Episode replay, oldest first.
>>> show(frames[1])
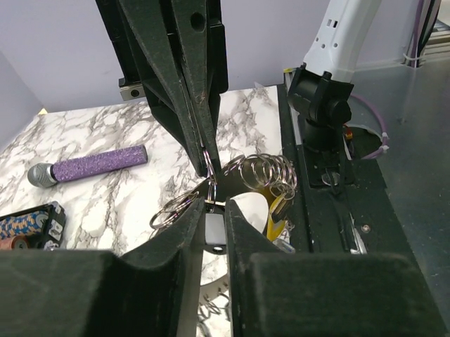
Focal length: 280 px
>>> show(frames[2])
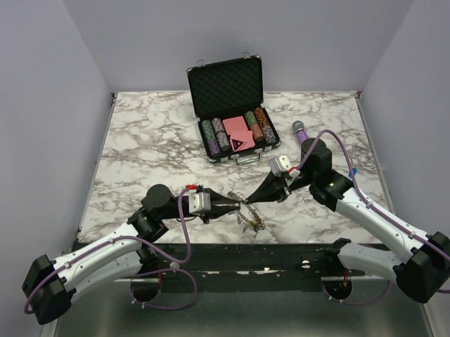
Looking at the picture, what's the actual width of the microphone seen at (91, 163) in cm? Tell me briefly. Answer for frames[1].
It's about 4.1 cm across.
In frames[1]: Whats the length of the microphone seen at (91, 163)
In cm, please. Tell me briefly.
I'd put the microphone seen at (91, 163) at 23.6 cm.
